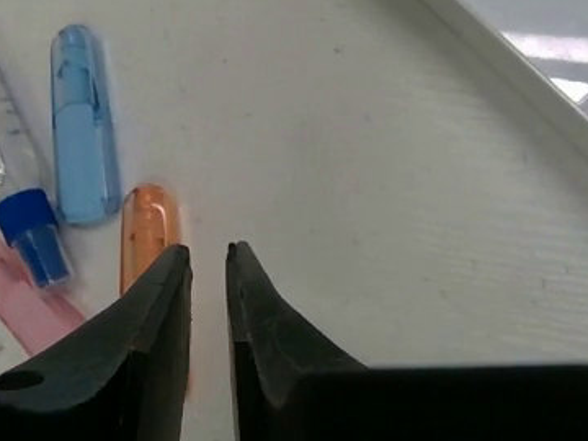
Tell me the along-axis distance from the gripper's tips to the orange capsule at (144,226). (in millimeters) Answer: 66
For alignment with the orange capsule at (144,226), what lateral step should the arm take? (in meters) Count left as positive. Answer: 0.029
